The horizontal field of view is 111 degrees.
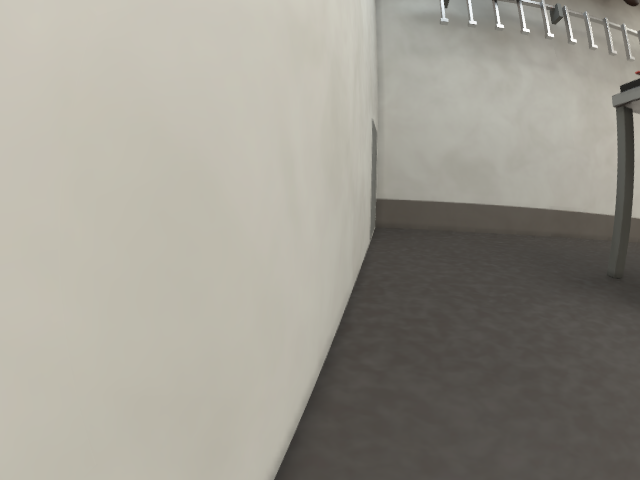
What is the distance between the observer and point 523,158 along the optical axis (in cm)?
232.3

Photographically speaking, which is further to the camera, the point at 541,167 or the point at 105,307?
the point at 541,167

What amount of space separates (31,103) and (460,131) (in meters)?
2.762

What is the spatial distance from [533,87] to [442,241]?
166.0 centimetres

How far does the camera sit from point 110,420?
0.116 m

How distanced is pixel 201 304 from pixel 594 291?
1403 millimetres

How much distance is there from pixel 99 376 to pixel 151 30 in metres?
0.166

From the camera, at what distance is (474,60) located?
2261 mm

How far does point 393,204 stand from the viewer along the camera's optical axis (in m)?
2.506

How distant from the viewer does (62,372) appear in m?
0.094

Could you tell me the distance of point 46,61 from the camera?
0.078 metres

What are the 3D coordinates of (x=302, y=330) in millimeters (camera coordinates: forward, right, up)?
(466, -25, -131)

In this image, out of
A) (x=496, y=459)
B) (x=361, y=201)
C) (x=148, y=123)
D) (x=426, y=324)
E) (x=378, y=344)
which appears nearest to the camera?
(x=148, y=123)

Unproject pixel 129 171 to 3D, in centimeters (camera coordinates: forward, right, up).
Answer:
(13.3, -8.8, 3.2)

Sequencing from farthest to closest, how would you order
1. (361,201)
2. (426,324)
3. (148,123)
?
1. (361,201)
2. (426,324)
3. (148,123)

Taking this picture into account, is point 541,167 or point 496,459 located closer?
point 496,459

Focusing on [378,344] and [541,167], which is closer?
[378,344]

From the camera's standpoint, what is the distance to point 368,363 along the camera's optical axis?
0.647 metres

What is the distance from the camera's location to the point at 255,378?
295 millimetres

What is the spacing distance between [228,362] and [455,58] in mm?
2859

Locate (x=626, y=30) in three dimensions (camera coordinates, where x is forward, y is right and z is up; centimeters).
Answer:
(155.5, 265.1, 181.2)

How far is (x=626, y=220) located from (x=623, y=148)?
1.076ft

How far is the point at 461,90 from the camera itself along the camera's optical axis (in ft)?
7.676
